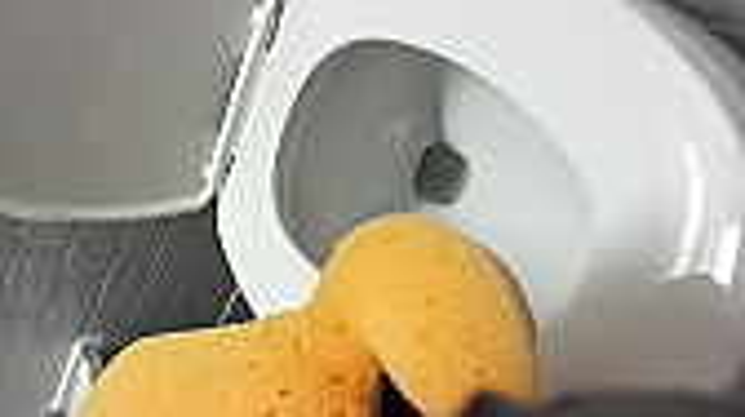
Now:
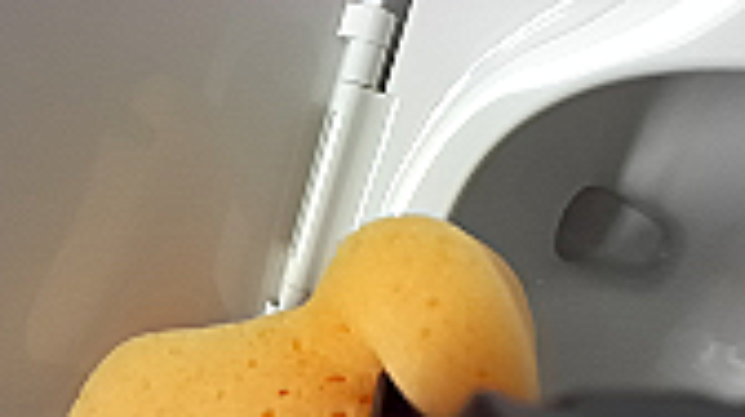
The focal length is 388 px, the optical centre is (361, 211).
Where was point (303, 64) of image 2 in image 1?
[231, 33]
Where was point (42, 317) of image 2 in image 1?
[94, 132]
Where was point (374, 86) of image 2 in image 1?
[263, 47]
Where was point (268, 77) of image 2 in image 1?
[213, 37]
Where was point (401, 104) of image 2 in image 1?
[276, 57]
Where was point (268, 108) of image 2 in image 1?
[212, 52]
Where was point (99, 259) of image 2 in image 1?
[123, 110]
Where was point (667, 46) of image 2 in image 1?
[351, 30]
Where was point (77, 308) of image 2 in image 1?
[110, 133]
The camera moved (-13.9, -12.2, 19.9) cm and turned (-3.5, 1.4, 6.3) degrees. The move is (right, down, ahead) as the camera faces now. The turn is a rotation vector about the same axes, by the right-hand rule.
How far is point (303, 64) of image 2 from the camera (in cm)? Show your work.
Match in image 1: (231, 33)
Lens distortion: small
Corrected for the turn = (231, 33) rotated by (3.5, -1.4, -6.3) degrees = (195, 18)
Parallax in x = 195 - 303 = -108 px
Pixels from centre = 195 - 361 = -166 px
Depth = (focal length · move right - pixels from centre · move ahead) / parallax = (388 · (-13.9) - (-166) · 19.9) / (-108) = (-5393.2 - (-3303.4)) / (-108) = -2089.8 / (-108) = 19.4 cm
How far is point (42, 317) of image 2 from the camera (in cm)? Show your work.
Match in image 1: (94, 132)
Lens distortion: small
Corrected for the turn = (94, 132) rotated by (3.5, -1.4, -6.3) degrees = (68, 137)
Parallax in y = 137 - 317 = -180 px
Pixels from centre = 137 - 211 = -74 px
Depth = (focal length · move down - pixels from centre · move ahead) / parallax = (388 · (-12.2) - (-74) · 19.9) / (-180) = (-4733.6 - (-1472.6)) / (-180) = -3261 / (-180) = 18.1 cm
